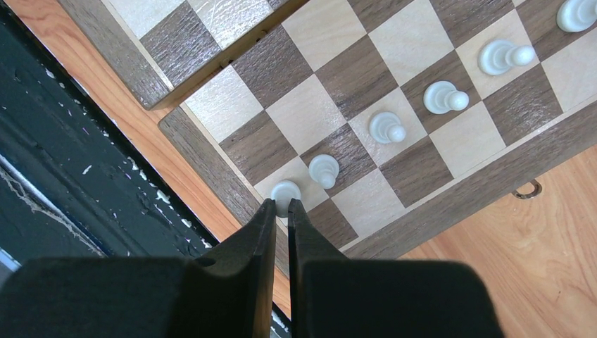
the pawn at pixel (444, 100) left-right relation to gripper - right
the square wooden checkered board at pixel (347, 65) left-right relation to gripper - right
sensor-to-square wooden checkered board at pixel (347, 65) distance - 146 mm
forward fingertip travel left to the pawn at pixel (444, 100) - 29 mm
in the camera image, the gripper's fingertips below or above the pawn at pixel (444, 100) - below
